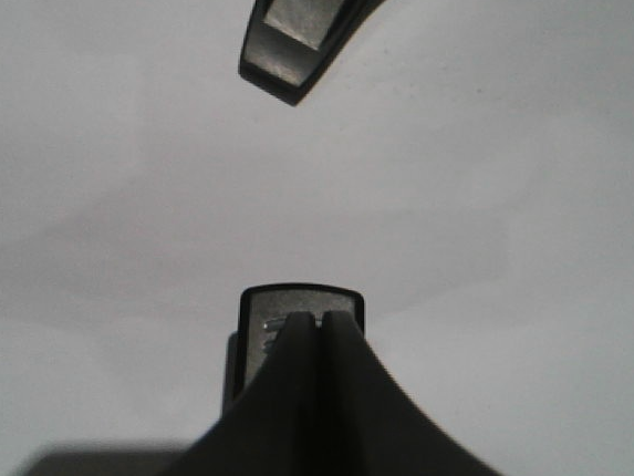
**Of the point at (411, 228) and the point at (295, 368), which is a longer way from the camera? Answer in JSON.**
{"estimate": "point at (411, 228)"}

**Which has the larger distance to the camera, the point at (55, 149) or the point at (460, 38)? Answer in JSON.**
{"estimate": "point at (460, 38)"}

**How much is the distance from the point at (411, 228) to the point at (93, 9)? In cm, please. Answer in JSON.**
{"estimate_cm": 17.0}

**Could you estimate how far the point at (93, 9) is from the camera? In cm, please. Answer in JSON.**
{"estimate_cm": 24.1}

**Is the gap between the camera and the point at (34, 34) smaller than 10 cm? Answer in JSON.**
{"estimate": false}

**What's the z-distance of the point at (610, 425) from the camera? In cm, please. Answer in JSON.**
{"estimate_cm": 18.9}

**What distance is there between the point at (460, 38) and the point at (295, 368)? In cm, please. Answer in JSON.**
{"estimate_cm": 20.8}

